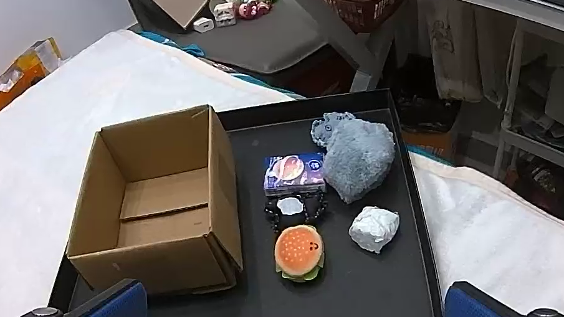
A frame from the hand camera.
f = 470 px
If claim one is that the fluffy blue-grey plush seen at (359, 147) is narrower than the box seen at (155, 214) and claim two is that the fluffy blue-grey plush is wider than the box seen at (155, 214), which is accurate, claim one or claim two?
claim one

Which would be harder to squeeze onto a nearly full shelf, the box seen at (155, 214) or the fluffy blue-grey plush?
the box

